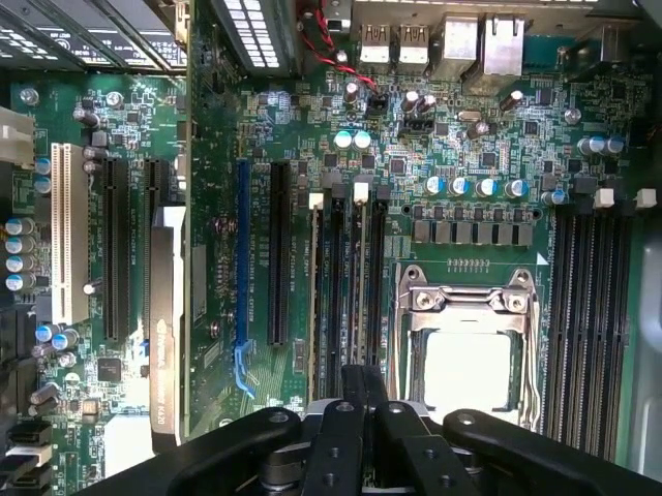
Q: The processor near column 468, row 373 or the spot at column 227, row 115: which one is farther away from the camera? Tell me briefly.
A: The processor near column 468, row 373, it's more distant.
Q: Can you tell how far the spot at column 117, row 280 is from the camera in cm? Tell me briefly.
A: I'd estimate 19.8 cm.
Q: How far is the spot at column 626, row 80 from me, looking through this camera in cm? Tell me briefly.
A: It's about 20.4 cm away.
